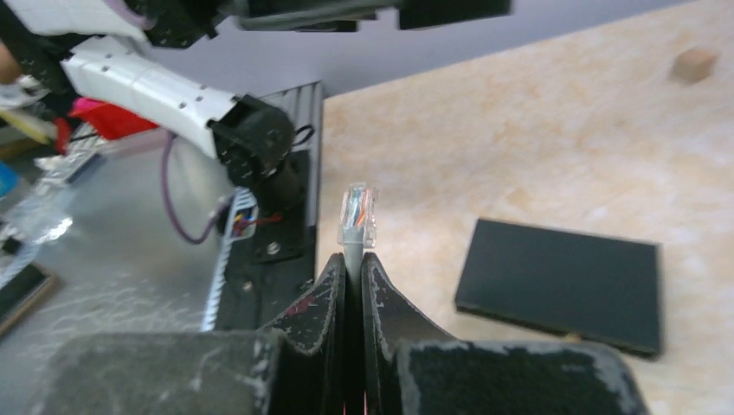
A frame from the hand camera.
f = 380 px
In this photo, of pixel (227, 54) and pixel (594, 154), the more distant one is pixel (227, 54).
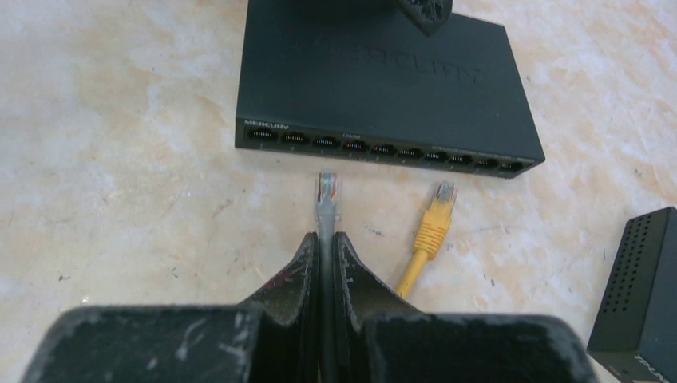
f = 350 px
In this photo, of pixel (234, 203) and pixel (568, 283), the more distant one is pixel (568, 283).
